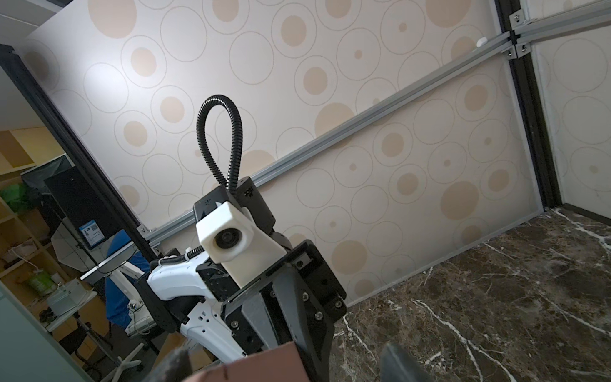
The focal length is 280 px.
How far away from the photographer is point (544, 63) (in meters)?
0.673

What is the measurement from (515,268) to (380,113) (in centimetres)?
45.0

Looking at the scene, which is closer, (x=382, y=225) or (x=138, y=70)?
(x=138, y=70)

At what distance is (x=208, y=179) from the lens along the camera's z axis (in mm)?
719

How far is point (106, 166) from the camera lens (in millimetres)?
682

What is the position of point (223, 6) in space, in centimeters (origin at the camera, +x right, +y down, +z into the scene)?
(-18.6, -38.5, 62.5)

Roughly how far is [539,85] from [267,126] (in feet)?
2.145

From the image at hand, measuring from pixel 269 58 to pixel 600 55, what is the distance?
642mm

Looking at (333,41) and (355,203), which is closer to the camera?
(333,41)

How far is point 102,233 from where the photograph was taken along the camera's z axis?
823 millimetres

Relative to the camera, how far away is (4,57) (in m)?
0.570

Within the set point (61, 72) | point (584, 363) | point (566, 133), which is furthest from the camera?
point (566, 133)

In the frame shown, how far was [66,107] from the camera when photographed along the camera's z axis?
637 millimetres

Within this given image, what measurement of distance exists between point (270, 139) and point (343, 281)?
0.444 meters

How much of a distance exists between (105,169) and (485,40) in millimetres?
969

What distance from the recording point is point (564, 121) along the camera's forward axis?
69.4cm

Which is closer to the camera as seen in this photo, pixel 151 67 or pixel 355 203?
pixel 151 67

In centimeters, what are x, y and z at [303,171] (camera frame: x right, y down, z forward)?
(-0.9, -4.8, 73.8)

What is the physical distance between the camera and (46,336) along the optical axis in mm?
1930

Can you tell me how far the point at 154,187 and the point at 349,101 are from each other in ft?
1.775

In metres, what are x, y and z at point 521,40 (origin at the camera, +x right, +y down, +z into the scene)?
(0.481, -0.315, 0.672)

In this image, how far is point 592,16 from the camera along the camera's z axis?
1.708ft

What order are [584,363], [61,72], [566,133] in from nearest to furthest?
[584,363]
[61,72]
[566,133]
